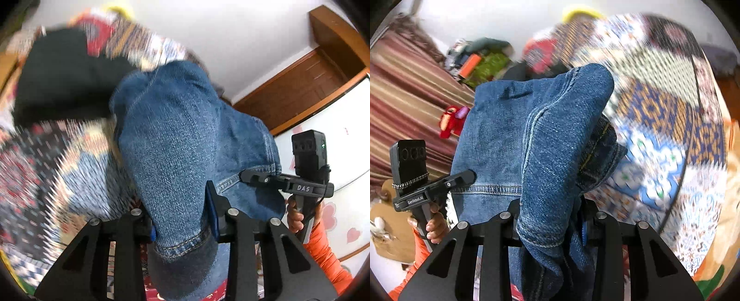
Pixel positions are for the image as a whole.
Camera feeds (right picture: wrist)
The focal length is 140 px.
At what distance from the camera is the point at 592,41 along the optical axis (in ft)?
1.152

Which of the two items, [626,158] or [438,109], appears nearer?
[626,158]

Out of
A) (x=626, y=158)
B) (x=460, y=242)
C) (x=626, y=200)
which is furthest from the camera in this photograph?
(x=626, y=158)

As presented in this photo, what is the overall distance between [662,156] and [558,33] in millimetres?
559

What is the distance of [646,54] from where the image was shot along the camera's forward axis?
0.260m

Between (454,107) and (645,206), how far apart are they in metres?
1.363

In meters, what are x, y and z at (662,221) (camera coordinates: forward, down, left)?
(0.150, 0.104, -0.170)

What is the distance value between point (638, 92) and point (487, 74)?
4.824 ft

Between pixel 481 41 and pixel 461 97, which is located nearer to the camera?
pixel 481 41

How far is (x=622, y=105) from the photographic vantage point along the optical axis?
9.64 inches

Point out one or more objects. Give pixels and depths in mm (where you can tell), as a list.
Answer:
- bedspread [658,129]: 204 mm
- jeans [552,143]
- striped curtain [404,92]

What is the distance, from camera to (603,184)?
23.1 centimetres

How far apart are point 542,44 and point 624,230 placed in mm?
606

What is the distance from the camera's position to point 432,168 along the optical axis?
1324 millimetres

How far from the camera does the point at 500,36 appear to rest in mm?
1106

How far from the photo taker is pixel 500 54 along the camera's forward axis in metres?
1.283

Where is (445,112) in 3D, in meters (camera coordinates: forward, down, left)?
(0.968, -0.360, 0.918)

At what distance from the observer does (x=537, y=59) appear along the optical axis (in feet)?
1.451
